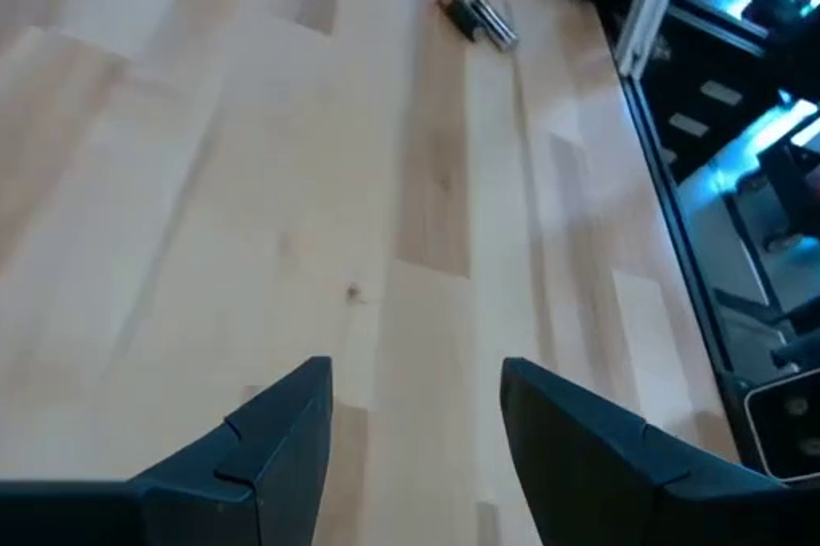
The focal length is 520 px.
how far to the silvery-grey battery seen at x=501, y=32 from gripper tips in each direction
I need it in centimetres. Answer: 8.1 centimetres right, then 10.5 centimetres up, then 31.2 centimetres forward
